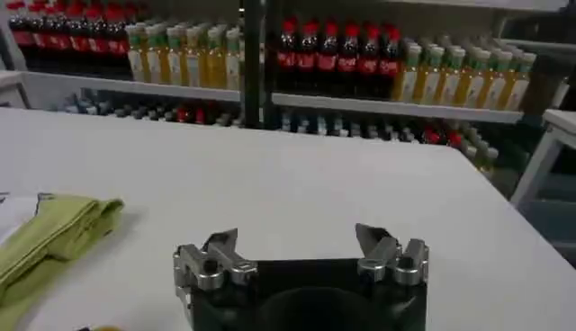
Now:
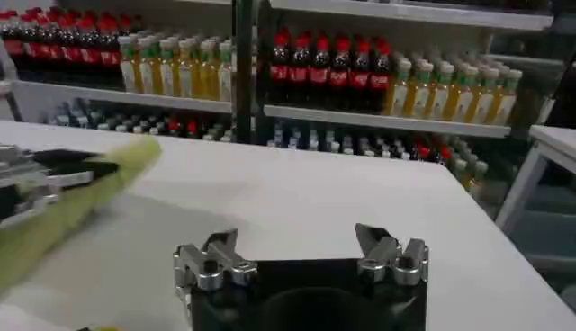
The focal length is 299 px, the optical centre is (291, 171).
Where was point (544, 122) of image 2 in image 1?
[558, 107]
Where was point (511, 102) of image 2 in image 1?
[524, 86]
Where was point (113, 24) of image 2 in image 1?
[120, 13]
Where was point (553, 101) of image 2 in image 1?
[567, 85]
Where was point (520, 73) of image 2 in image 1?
[534, 56]
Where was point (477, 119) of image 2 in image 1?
[488, 104]
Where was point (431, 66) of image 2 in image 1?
[442, 50]
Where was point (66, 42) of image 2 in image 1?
[74, 32]
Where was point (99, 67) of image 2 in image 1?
[107, 56]
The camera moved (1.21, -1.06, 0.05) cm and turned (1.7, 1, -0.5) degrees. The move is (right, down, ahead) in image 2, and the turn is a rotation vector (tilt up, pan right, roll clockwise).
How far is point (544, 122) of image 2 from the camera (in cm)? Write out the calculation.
Match in image 1: (558, 107)
Lens distortion: small
Without the rotation = (558, 107) rotated by (-1.7, -1, 0.5) degrees = (548, 119)
Parallax in x = 548 − 544 = 4 px, too small to triangulate
Depth by eye ≈ 94.1 cm
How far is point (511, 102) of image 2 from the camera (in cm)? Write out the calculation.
Match in image 1: (524, 86)
Lens distortion: small
Without the rotation = (524, 86) rotated by (-1.7, -1, 0.5) degrees = (515, 99)
Parallax in x = 515 − 511 = 4 px, too small to triangulate
Depth by eye ≈ 101.4 cm
